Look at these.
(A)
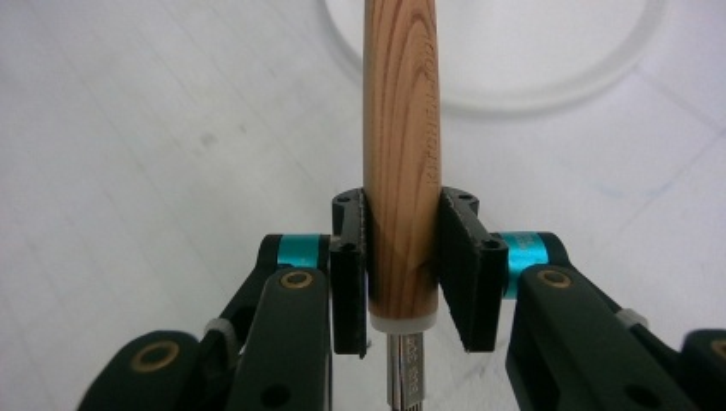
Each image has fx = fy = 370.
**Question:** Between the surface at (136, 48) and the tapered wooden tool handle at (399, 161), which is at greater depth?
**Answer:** surface at (136, 48)

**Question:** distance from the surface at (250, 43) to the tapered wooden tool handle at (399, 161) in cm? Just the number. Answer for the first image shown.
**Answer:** 18.3

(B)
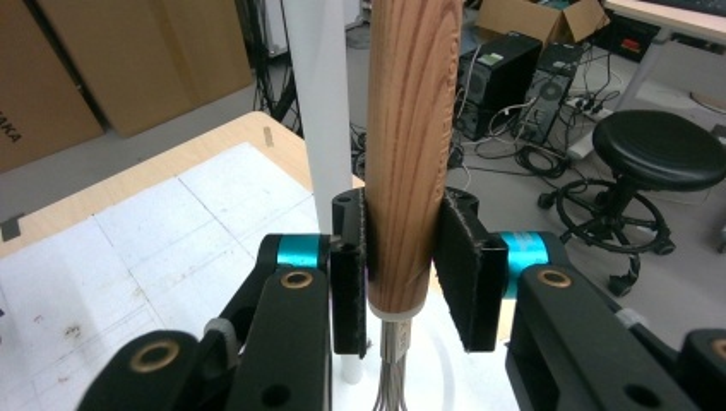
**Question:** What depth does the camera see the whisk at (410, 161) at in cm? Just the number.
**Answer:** 8.7

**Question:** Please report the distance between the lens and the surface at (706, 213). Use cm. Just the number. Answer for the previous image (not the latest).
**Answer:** 17.7

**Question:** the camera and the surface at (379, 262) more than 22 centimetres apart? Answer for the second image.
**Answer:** No

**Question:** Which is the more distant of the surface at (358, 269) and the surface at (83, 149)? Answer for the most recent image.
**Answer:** surface at (83, 149)

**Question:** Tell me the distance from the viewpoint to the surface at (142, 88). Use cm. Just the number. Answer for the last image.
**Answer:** 162.8

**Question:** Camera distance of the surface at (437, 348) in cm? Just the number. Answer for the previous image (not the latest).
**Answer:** 17.0

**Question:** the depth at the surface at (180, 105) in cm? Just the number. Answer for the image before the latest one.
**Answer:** 22.2

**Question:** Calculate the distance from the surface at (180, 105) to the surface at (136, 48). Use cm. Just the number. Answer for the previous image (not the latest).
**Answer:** 5.9

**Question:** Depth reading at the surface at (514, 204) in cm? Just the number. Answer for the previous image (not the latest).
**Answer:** 18.8

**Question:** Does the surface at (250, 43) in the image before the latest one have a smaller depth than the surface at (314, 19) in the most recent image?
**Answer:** No

